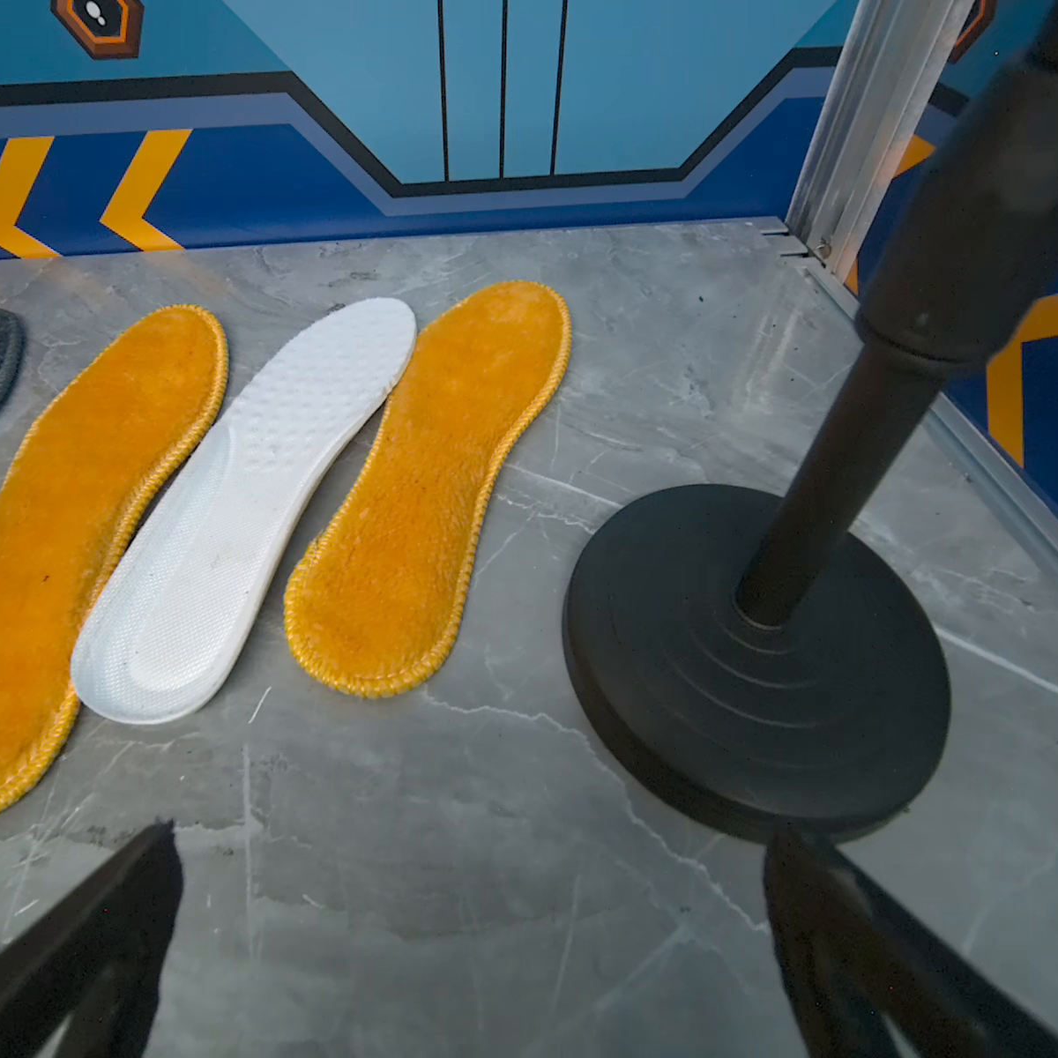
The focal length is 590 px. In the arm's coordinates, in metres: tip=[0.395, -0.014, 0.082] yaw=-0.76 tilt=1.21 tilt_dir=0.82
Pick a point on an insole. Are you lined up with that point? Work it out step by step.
Insole: pixel (170, 622)
Where the gripper would land if lowered vertically: (478, 946)
Gap right in the picture ≈ -0.105 m
Gap up in the picture ≈ 0.085 m
Picture right, in the arm's axes = (cos(yaw), sin(yaw)) = (cos(-0.76), sin(-0.76)) = (0.725, -0.689)
Picture up, in the arm's axes = (-sin(yaw), cos(yaw)) = (0.689, 0.725)
Move = gap right * picture right + gap up * picture up = -0.105 * (0.725, -0.689) + 0.085 * (0.689, 0.725) = (-0.018, 0.134) m
Goal = tip + move = (0.395, -0.014) + (-0.018, 0.134) = (0.377, 0.120) m
Length of the move = sqrt((-0.018)^2 + 0.134^2) = 0.135 m
Lined up (within 0.02 m)? 0.135 >= 0.02, so no
